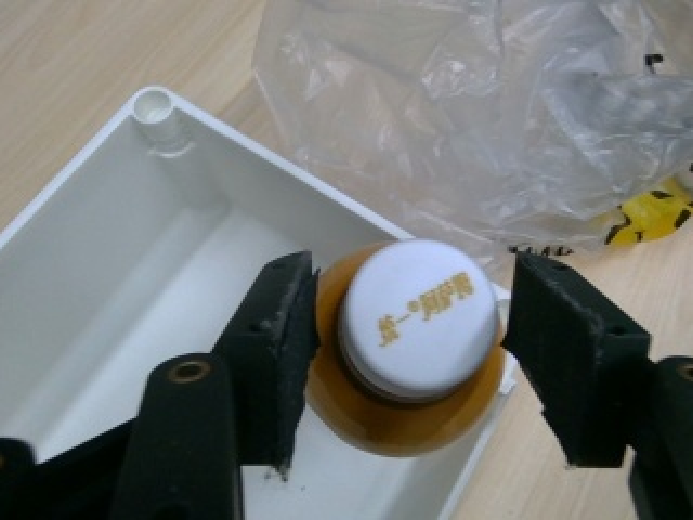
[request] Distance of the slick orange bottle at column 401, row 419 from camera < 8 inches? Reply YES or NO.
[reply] YES
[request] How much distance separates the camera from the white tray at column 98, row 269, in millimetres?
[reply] 238 millimetres
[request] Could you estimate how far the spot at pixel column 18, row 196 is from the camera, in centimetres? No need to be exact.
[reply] 28 centimetres
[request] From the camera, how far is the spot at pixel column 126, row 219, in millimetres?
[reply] 238 millimetres
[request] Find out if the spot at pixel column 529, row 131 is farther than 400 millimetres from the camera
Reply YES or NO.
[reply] NO
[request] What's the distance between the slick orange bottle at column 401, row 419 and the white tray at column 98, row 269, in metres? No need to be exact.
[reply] 0.20 metres
